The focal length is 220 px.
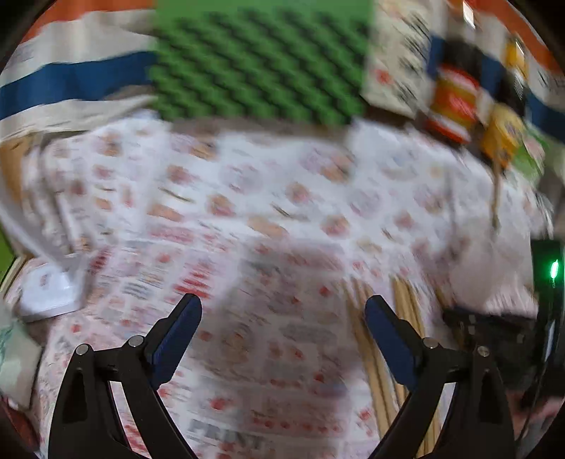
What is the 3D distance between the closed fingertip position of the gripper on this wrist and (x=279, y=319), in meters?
0.063

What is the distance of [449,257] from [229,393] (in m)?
0.339

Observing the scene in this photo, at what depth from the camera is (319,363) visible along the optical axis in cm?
15.0

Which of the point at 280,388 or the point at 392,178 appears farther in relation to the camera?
the point at 392,178

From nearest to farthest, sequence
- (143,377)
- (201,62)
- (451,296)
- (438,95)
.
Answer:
1. (143,377)
2. (201,62)
3. (438,95)
4. (451,296)

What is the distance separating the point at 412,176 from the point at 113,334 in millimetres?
334

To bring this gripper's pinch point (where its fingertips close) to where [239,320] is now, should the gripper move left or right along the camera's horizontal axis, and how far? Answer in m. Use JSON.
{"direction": "left", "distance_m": 0.036}

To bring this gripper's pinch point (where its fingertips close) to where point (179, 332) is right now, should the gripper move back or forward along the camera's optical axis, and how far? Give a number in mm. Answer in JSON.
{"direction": "back", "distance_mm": 50}

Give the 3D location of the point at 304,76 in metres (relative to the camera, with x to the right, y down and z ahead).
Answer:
(0.017, -0.116, 0.127)

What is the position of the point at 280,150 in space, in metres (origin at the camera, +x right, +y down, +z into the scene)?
(0.000, -0.078, 0.189)

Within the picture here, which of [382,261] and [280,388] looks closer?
[280,388]

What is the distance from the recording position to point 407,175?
0.634 ft

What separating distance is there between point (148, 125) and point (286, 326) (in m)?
0.239

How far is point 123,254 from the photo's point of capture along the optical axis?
0.231 metres

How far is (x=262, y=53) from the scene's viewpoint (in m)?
0.114

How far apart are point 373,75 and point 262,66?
115 millimetres

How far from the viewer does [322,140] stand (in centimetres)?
18.1

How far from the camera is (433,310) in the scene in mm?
191

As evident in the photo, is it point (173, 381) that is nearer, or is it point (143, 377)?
point (143, 377)

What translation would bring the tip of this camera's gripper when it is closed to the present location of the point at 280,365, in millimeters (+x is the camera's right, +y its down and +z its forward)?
(0, 66, 17)

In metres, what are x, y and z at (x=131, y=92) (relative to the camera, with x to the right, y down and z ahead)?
(-0.194, -0.185, 0.183)

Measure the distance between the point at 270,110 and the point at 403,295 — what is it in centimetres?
22.3

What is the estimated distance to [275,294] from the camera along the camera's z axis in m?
0.201

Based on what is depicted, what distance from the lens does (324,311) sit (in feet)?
0.625

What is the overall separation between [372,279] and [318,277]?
0.206 feet

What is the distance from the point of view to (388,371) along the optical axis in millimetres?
142

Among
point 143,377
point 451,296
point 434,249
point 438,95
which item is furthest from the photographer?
point 434,249
